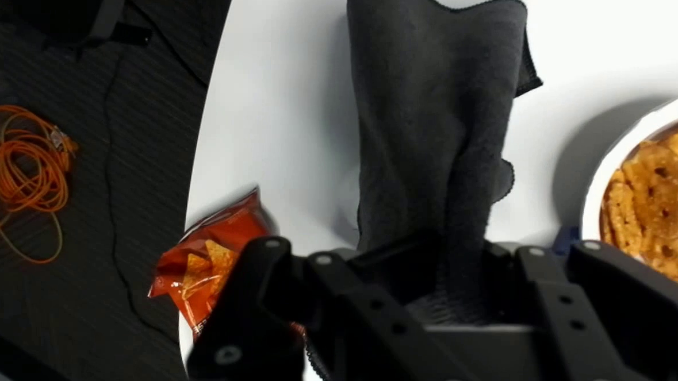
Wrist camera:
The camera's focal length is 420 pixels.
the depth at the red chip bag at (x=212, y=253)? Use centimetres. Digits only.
32.9
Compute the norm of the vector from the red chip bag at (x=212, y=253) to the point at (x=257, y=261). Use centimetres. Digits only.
22.3
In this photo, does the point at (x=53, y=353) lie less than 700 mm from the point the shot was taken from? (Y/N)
N
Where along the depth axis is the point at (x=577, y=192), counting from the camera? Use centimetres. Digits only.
30.5
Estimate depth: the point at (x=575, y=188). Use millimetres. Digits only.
304
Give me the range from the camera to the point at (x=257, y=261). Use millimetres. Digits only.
121
